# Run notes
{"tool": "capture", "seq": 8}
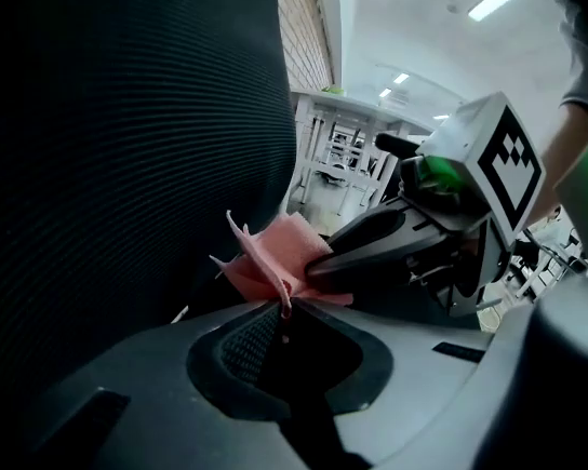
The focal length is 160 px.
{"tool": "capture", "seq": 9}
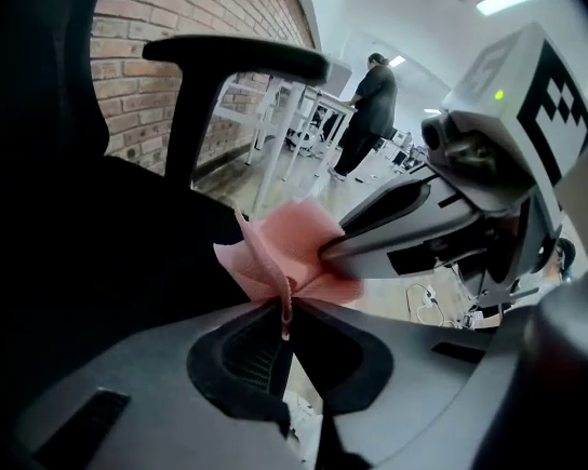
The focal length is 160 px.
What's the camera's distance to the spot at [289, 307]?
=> 10.9 centimeters.
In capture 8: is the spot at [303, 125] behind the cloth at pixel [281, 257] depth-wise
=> Yes.
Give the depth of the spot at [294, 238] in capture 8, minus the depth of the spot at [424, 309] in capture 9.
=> -77.9 centimeters.
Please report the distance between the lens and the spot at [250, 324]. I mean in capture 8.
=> 7.3 centimeters.
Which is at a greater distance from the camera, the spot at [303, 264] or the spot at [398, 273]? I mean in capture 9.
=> The spot at [303, 264].
